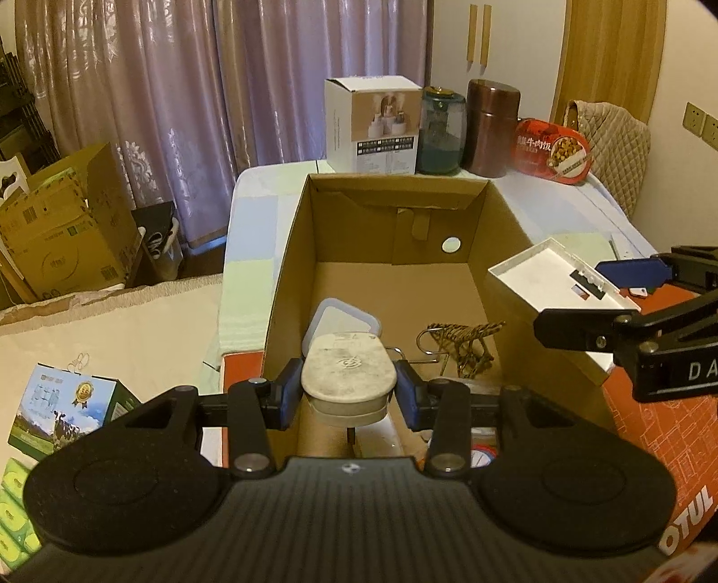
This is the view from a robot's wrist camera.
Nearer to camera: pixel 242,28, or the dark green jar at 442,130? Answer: The dark green jar at 442,130.
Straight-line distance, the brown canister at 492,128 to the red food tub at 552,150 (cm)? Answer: About 17.5 centimetres.
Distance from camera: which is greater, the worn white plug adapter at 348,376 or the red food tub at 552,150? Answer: The red food tub.
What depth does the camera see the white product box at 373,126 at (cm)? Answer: About 50.2 centimetres.
